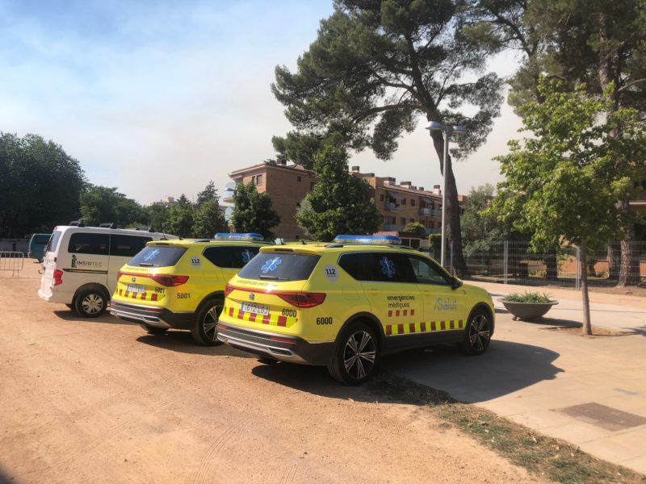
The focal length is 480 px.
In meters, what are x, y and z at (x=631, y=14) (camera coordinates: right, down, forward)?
(12.41, -9.17, 19.42)

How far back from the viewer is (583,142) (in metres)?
9.72

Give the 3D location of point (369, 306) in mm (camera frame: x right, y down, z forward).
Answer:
(568, 785, 5910)

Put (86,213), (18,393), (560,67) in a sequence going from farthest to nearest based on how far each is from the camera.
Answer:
(86,213), (560,67), (18,393)

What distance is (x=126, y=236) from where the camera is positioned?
35.9 ft

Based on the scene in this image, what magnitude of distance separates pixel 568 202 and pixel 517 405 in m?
5.42

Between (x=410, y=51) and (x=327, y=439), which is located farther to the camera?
(x=410, y=51)

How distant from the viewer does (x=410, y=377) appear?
6273 millimetres

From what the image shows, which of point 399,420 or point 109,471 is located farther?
point 399,420

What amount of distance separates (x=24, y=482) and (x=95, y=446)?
2.08ft

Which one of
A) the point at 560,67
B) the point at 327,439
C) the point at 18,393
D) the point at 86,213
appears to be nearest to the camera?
the point at 327,439

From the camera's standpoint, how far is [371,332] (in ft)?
19.6

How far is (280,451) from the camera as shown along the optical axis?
3943 millimetres

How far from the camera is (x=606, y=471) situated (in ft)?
12.1

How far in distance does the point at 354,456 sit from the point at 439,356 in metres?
4.05

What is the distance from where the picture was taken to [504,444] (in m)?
4.19

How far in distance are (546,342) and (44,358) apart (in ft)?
27.3

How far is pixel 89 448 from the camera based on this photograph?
153 inches

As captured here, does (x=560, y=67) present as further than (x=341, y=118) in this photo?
No

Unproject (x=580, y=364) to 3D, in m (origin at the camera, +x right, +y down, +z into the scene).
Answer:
(3.88, 1.84, 7.29)

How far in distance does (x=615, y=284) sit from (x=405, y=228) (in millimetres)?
41922

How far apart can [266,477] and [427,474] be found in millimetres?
1199

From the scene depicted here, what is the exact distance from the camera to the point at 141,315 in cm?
754
